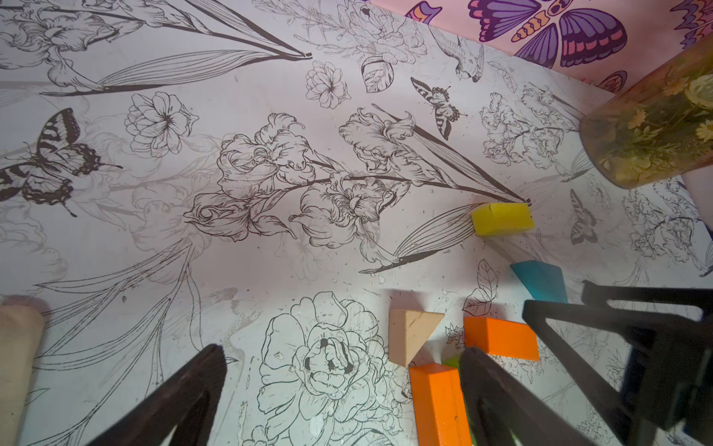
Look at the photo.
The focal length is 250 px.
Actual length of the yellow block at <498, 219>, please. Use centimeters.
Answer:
6.7 cm.
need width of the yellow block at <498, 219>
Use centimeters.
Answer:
Roughly 3.4 cm.
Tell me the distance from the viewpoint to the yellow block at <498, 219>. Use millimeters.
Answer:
Roughly 277 mm from the viewpoint.
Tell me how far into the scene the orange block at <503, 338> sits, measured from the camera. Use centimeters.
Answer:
Estimated at 23.1 cm.
